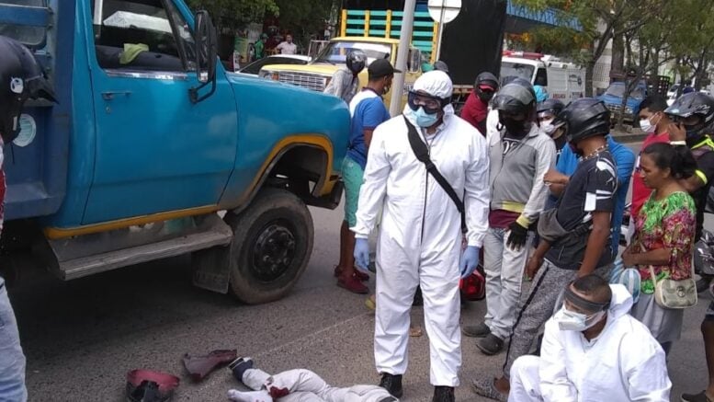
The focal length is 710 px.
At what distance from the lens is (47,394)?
12.1 ft

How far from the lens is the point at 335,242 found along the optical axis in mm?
7035

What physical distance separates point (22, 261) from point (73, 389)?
77 cm

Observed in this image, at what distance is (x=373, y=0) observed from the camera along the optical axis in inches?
612

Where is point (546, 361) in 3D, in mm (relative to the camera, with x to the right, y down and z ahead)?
(840, 710, 3160)

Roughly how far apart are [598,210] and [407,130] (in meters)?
1.04

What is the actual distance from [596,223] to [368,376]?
162 cm

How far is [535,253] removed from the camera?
394 centimetres

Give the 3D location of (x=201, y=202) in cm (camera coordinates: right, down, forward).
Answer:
(-99, 1, 455)

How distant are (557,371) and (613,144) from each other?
144 centimetres

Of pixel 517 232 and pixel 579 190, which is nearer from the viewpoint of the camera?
pixel 579 190

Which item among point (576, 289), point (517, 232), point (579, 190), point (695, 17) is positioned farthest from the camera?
point (695, 17)

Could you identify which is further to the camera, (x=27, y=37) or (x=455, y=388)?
(x=455, y=388)

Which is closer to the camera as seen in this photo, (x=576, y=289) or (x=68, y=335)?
(x=576, y=289)

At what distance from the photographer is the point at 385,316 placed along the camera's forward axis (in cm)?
384

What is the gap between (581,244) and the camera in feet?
12.1

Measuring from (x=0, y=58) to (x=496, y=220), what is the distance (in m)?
2.99

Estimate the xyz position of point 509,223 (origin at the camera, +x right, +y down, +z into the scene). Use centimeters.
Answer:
(95, 14, 443)

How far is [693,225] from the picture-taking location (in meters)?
3.50

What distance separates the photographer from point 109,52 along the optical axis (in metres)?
3.87

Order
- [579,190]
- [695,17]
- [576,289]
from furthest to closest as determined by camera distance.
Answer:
[695,17]
[579,190]
[576,289]

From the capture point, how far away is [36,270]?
410 centimetres

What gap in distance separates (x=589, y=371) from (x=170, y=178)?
2.55 metres
